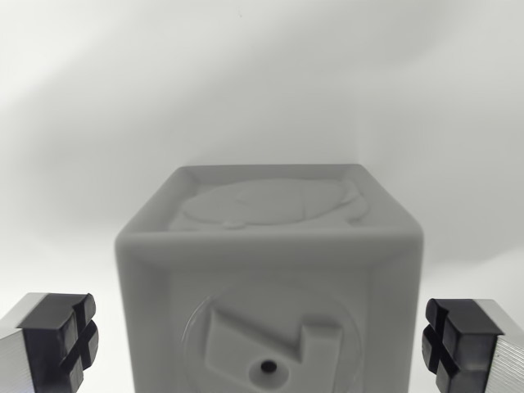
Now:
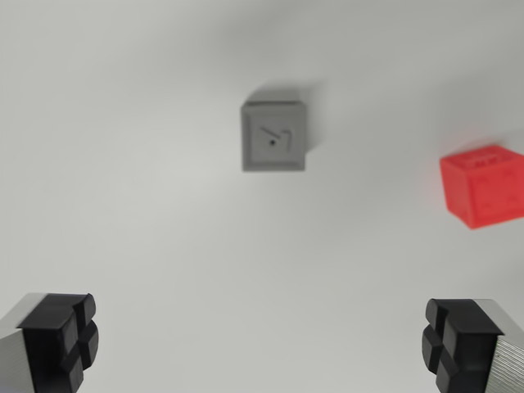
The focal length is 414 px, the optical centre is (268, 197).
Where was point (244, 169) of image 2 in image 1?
out of view
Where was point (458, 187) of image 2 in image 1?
out of view
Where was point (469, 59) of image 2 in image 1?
out of view
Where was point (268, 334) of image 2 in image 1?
out of view
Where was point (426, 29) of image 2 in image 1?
out of view
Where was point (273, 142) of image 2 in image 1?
[266, 369]
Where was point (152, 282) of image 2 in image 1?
out of view
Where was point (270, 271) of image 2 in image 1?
out of view
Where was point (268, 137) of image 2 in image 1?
[245, 351]
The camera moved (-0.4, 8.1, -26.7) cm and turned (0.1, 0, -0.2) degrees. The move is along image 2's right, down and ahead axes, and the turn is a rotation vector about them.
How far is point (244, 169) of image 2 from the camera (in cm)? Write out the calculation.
In image 1: out of view, so can't triangulate
Estimated depth ~ 35.3 cm
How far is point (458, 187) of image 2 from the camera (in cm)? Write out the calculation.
In image 1: out of view, so can't triangulate
Estimated depth ~ 37.5 cm
